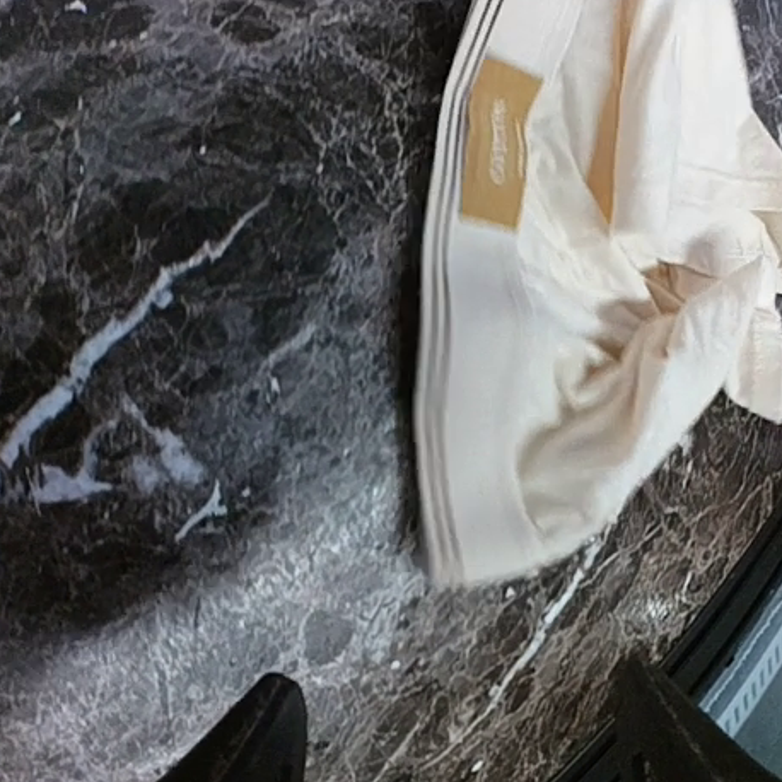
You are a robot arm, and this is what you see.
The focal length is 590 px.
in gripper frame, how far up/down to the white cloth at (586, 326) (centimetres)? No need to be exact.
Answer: up 3 centimetres
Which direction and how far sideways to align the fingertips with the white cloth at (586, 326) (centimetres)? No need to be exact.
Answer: right 4 centimetres
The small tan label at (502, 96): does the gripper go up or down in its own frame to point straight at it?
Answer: up
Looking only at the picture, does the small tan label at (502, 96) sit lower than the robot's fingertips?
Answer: no
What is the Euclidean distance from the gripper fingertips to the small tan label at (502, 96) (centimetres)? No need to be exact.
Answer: 16 centimetres
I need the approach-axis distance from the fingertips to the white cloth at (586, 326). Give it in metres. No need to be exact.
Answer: 0.12 metres
